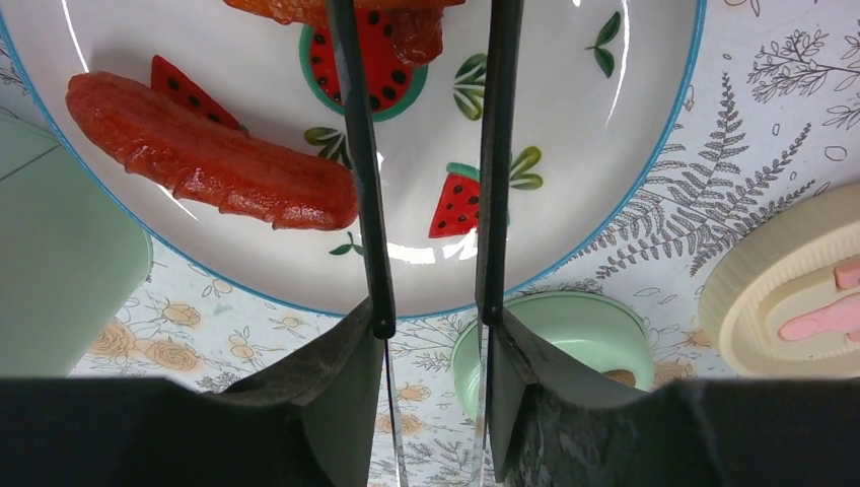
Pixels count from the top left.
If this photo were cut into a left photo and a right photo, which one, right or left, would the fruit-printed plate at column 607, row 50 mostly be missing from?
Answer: left
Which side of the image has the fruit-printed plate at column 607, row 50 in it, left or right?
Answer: right
